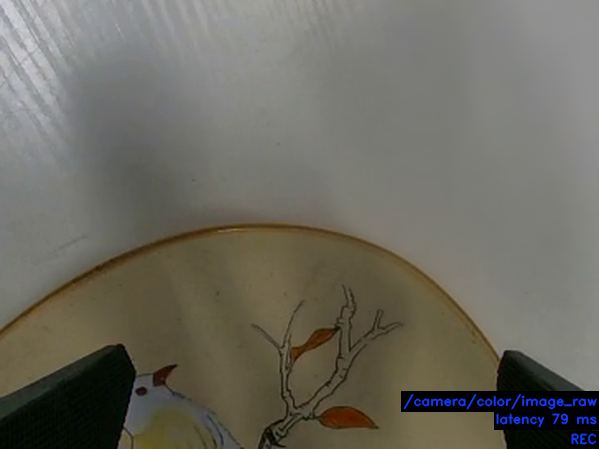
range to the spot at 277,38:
18.4 centimetres
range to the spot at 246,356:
20.4 centimetres
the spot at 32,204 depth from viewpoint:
18.7 centimetres
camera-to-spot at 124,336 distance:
19.1 centimetres
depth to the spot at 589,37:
19.7 centimetres
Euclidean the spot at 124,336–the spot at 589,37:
16.7 centimetres
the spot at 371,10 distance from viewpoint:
18.5 centimetres
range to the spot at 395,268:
19.9 centimetres
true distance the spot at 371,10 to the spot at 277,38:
2.8 centimetres
